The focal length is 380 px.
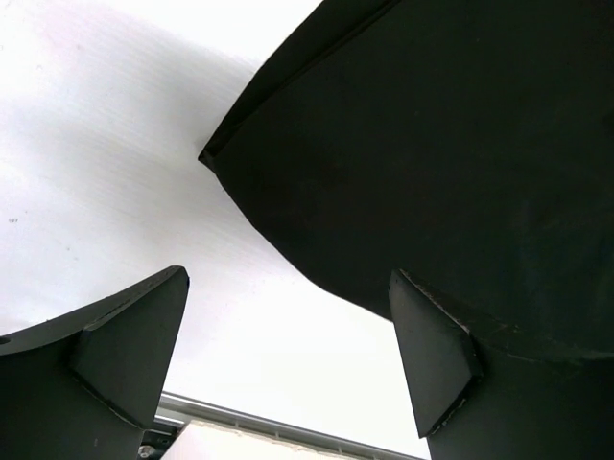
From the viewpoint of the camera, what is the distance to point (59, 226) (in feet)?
0.861

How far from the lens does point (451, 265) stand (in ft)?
1.031

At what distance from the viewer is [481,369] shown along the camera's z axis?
0.074 m

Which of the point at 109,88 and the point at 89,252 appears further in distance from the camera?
the point at 89,252

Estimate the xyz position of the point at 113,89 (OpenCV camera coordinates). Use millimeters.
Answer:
(-109, -84, 219)

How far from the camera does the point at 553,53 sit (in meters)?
0.230

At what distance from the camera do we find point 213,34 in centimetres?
20.9

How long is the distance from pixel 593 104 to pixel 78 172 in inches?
13.52

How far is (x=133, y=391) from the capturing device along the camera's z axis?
105 mm

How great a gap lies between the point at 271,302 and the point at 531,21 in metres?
0.265

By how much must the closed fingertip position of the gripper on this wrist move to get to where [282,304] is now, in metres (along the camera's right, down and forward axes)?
(-0.009, 0.044, 0.175)

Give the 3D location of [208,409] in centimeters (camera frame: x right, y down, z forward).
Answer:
(-9.7, 18.7, 39.7)

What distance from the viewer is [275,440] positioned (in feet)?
1.432

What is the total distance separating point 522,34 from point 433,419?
23.1cm

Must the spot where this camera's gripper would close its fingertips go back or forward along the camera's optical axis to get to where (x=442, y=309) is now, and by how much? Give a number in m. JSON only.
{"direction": "back", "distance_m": 0.050}

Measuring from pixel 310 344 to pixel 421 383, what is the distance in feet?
0.836

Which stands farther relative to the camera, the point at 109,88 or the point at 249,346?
the point at 249,346

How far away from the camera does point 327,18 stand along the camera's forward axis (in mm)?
209

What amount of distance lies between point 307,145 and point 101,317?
184mm

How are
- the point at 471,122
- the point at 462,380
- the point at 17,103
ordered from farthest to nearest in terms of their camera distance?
the point at 471,122 > the point at 17,103 > the point at 462,380

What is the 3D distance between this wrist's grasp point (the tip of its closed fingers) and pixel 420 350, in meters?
0.059

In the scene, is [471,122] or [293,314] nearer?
[471,122]

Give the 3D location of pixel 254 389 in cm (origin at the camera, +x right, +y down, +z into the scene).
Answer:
(-4.6, 16.0, 38.6)

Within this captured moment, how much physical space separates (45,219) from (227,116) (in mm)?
148

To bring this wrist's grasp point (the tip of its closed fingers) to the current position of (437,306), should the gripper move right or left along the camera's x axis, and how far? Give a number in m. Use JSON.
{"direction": "right", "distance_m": 0.042}

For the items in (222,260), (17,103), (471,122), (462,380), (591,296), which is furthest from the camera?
(591,296)

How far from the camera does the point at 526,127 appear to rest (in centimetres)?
25.5
